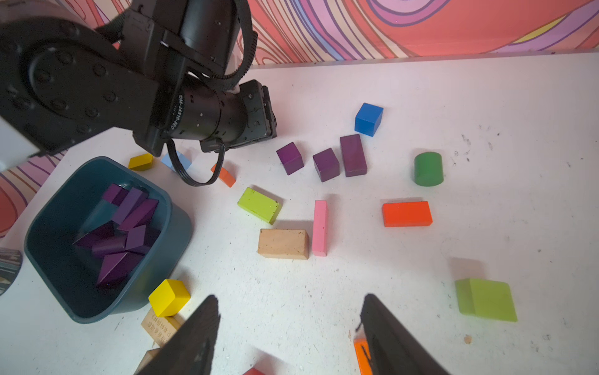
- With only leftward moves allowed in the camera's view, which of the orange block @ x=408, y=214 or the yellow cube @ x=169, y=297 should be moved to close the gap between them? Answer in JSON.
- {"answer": "the orange block"}
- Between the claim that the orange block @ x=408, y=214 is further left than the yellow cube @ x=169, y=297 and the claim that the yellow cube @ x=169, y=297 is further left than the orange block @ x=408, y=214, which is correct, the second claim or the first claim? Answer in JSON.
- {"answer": "the second claim"}
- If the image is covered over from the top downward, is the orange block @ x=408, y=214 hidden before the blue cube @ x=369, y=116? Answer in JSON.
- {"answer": "no"}
